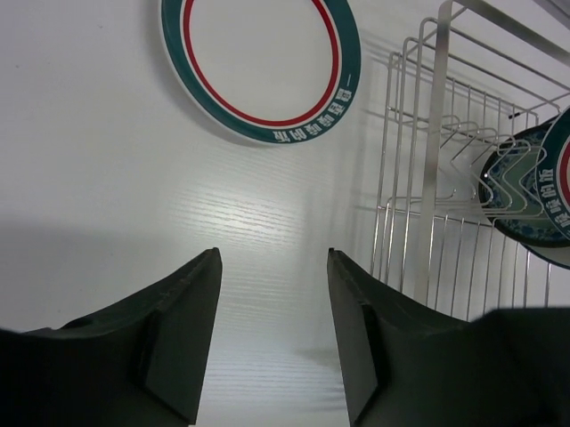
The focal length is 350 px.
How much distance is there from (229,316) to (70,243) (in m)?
0.143

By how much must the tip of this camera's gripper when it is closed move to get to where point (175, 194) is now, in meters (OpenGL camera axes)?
(-0.089, 0.035, -0.147)

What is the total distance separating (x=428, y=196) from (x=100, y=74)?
27.9cm

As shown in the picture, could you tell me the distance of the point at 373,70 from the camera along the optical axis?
0.392 metres

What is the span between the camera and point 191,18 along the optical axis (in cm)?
30.0

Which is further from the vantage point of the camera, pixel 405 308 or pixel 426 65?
pixel 426 65

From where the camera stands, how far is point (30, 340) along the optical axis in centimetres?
4.2

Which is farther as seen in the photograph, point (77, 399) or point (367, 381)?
point (367, 381)

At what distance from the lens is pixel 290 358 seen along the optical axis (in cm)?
34.4

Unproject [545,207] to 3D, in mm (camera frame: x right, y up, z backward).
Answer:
(285, 7, -383)

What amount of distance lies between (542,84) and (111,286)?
25.82 inches

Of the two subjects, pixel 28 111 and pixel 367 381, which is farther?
pixel 28 111

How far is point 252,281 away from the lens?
32.6cm

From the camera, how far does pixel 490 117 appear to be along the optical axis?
19.02 inches

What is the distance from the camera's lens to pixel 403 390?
0.060m

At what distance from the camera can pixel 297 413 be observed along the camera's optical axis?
0.348 meters

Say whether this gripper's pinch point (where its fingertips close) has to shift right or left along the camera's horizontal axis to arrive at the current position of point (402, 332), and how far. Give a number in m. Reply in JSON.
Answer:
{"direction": "right", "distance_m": 0.026}

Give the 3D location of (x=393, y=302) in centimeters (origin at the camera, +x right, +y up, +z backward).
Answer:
(2.6, -2.2, -8.8)

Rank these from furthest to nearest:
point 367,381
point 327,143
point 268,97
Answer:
point 327,143 > point 268,97 > point 367,381

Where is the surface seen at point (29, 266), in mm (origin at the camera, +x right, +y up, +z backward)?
(-188, -38, -251)

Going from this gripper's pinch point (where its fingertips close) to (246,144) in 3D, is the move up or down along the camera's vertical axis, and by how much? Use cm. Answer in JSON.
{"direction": "up", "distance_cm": 8.3}

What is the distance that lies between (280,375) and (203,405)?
75 millimetres

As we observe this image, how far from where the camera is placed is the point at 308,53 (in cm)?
34.9

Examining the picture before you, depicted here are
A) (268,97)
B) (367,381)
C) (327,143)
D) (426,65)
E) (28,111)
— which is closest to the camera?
(367,381)

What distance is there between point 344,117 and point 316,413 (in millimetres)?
311

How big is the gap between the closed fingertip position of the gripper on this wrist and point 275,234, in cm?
18.8

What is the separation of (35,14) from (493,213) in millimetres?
496
